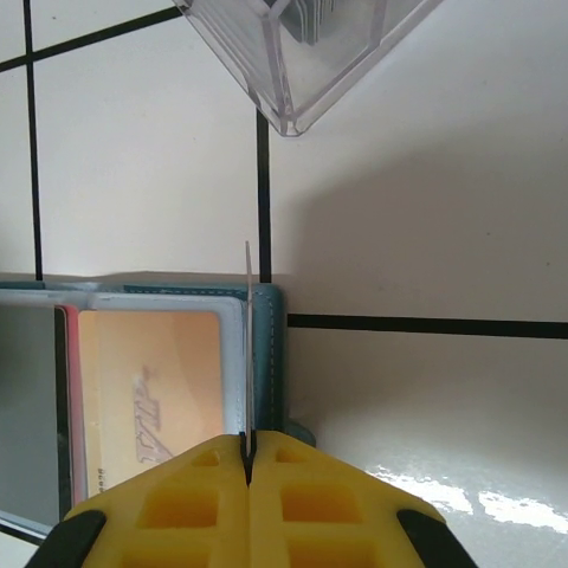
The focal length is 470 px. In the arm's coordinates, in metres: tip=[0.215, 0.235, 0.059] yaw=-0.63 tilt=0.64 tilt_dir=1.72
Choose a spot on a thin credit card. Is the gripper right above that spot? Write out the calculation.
Thin credit card: at (150, 363)
Where the gripper would land: (326, 401)
Offset right in the image: about -0.054 m
Offset up in the image: about 0.009 m
Image right, in the arm's axes = (cos(yaw), sin(yaw)) = (cos(-0.63), sin(-0.63)) = (0.808, -0.589)
Image up, in the arm's axes = (-sin(yaw), cos(yaw)) = (0.589, 0.808)
Move = offset right * image right + offset up * image up = -0.054 * (0.808, -0.589) + 0.009 * (0.589, 0.808) = (-0.038, 0.039) m
Target = tip + move = (0.215, 0.235) + (-0.038, 0.039) = (0.177, 0.274) m
Length of the move = sqrt((-0.038)^2 + 0.039^2) = 0.054 m
Lined up (within 0.02 m)? 0.054 >= 0.02, so no
